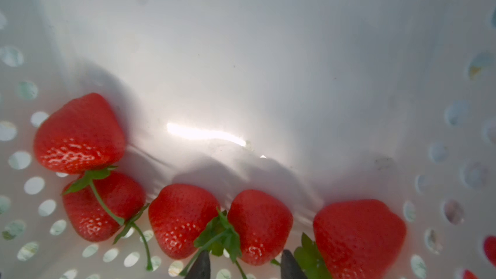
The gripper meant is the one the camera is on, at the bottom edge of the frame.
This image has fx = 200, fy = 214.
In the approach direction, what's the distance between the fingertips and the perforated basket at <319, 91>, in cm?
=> 3.9 centimetres
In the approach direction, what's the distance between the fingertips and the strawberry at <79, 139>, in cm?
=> 3.3 centimetres
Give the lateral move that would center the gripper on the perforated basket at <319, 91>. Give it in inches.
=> 1.6 inches right
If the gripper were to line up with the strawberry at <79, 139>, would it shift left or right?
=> left
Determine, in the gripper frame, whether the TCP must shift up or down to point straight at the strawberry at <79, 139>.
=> up
